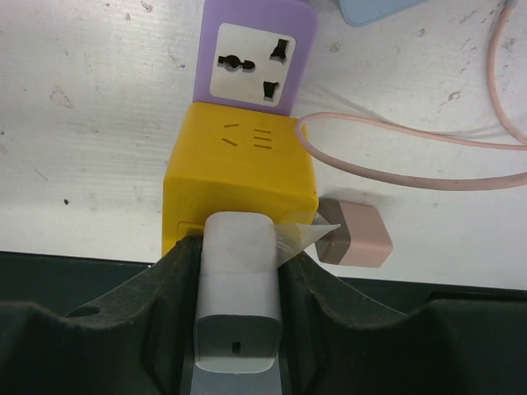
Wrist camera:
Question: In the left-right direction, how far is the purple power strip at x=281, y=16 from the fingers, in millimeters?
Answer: right 19

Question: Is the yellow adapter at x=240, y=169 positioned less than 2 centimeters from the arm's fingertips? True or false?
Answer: False

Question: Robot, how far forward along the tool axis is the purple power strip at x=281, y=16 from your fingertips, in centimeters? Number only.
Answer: 6.9

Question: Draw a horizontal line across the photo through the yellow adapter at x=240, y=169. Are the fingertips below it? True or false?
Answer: True

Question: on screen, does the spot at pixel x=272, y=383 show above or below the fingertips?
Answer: Below

